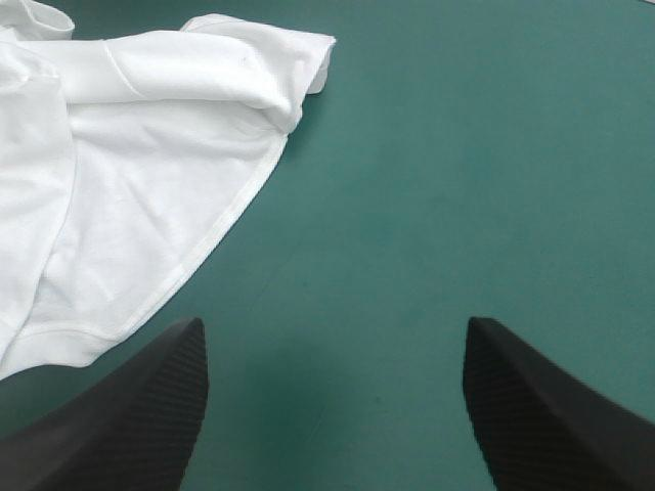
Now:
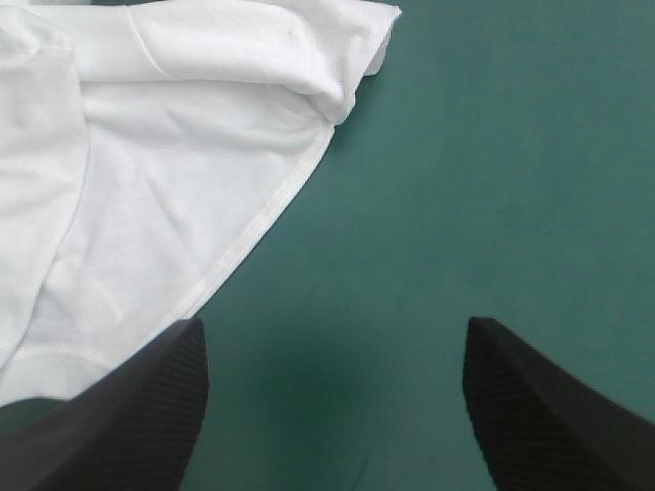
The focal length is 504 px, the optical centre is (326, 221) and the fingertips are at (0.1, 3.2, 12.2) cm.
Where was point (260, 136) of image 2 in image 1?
[224, 145]
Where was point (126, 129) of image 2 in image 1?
[108, 142]
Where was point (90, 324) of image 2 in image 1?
[85, 304]
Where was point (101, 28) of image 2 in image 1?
[83, 58]
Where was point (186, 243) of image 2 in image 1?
[165, 236]
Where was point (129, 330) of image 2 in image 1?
[120, 308]
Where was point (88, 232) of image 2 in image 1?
[79, 229]
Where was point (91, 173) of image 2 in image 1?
[79, 180]
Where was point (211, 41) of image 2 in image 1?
[178, 67]
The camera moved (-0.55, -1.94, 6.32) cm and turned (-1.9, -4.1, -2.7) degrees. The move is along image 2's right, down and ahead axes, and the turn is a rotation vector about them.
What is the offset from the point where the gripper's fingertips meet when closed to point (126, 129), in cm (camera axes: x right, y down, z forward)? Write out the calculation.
Match in image 1: (108, 142)
Lens distortion: small
Without the rotation = (108, 142) rotated by (1.9, 4.1, 2.7) degrees = (153, 118)
Shift in x = 153 − 126 = 27 px
Pixels from centre = 153 − 326 = -173 px
Depth = (focal length × move right − pixels from centre × move ahead) / shift = (504 × (-0.55) − (-173) × 6.32) / 27 = (-277.2 − (-1093.36)) / 27 = 816.16 / 27 = 30.2 cm
Right of the camera = (x − centre x) × depth / focal length = (126 − 326) × 30.2 / 504 = -12.0 cm
Down from the camera = (y − centre y) × depth / focal length = (129 − 221) × 30.2 / 504 = -5.5 cm
Offset = (right, down, depth) − fingertips = (-12.0, -5.5, 30.2) − (0.1, 3.2, 12.2) = (-12.1, -8.7, 18.0) cm
Would closing now pinch that exact spot? no
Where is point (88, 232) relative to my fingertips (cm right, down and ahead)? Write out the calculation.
Match in image 1: (79, 229)
Lens distortion: small
Without the rotation = (79, 229) rotated by (1.9, 4.1, 2.7) degrees = (122, 202)
Shift in x = 122 − 88 = 34 px
Pixels from centre = 122 − 326 = -204 px
Depth = (focal length × move right − pixels from centre × move ahead) / shift = (504 × (-0.55) − (-204) × 6.32) / 34 = (-277.2 − (-1289.28)) / 34 = 1012.08 / 34 = 29.8 cm
Right of the camera = (x − centre x) × depth / focal length = (88 − 326) × 29.8 / 504 = -14.1 cm
Down from the camera = (y − centre y) × depth / focal length = (232 − 221) × 29.8 / 504 = 0.7 cm
Offset = (right, down, depth) − fingertips = (-14.1, 0.7, 29.8) − (0.1, 3.2, 12.2) = (-14.2, -2.5, 17.6) cm
Would closing now pinch that exact spot? no
